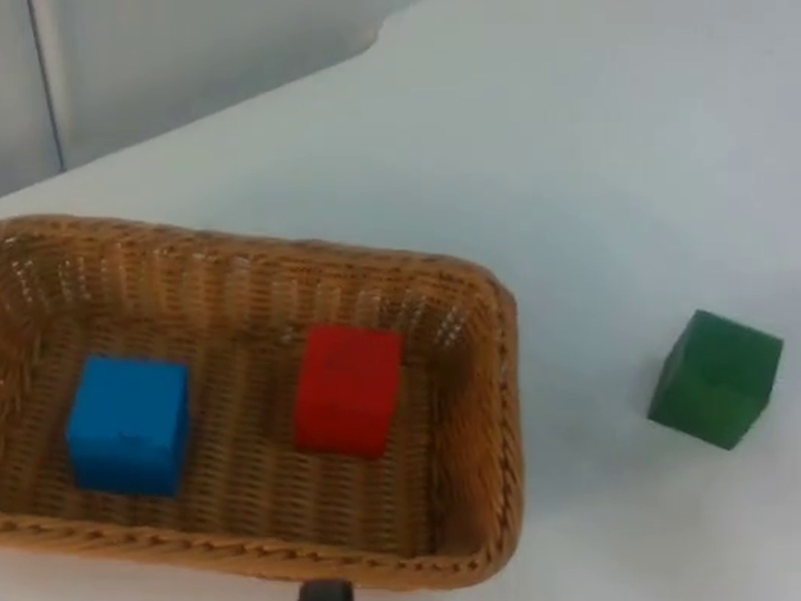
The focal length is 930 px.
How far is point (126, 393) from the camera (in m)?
0.454
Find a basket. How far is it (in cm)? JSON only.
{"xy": [45, 291], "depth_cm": 53.0}
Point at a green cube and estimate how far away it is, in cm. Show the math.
Pixel: (714, 389)
Endpoints: (695, 436), (739, 324)
Span in the image = √((739 - 695)² + (436 - 324)²) = 120 px
True span ≈ 6.6 cm
Depth = focal length × true span / span in the image = 930 × 6.6 / 120 = 51.1 cm
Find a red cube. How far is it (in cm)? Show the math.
Pixel: (350, 366)
Endpoints: (340, 451), (355, 328)
Span in the image = √((355 - 340)² + (451 - 328)²) = 124 px
True span ≈ 6.5 cm
Depth = focal length × true span / span in the image = 930 × 6.5 / 124 = 48.8 cm
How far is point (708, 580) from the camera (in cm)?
48.6
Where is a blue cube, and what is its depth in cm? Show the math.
Pixel: (130, 421)
Endpoints: (119, 491), (136, 360)
Span in the image = √((136 - 119)² + (491 - 360)²) = 132 px
True span ≈ 6.7 cm
Depth = focal length × true span / span in the image = 930 × 6.7 / 132 = 47.2 cm
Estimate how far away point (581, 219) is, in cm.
63.8
